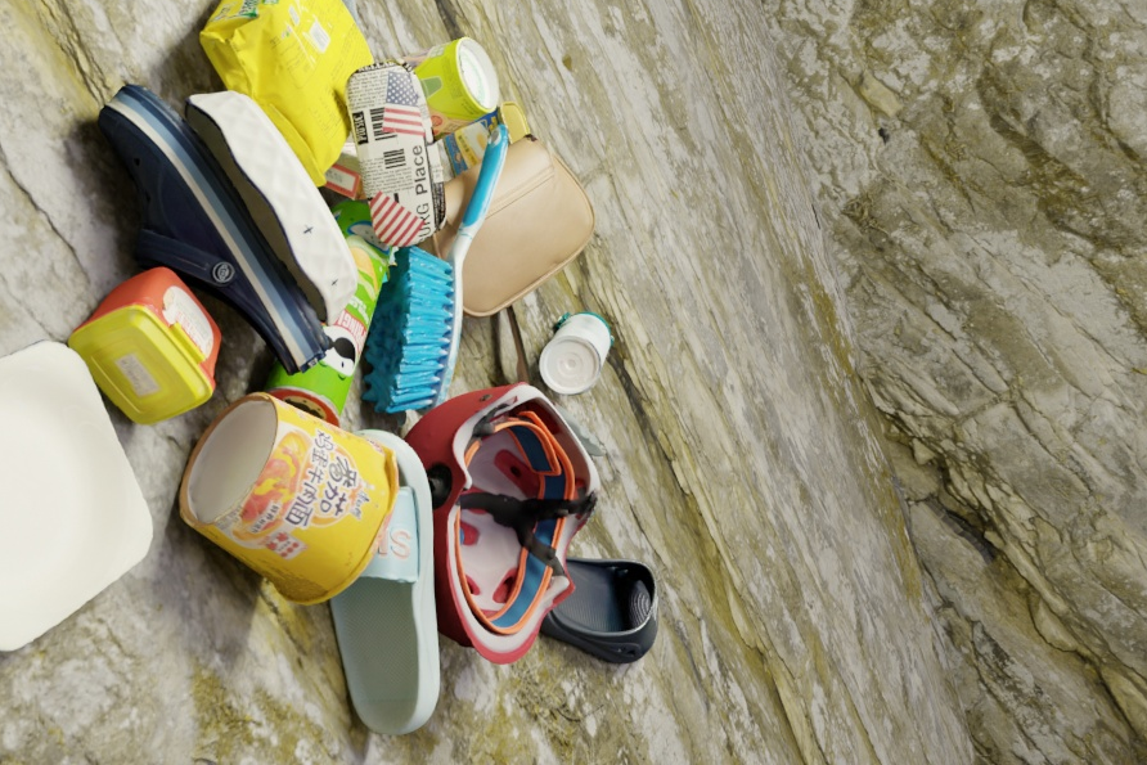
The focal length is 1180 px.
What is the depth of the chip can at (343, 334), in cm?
102.5
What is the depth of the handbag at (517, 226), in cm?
124.7
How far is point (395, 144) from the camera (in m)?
1.010
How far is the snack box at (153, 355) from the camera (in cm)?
83.7
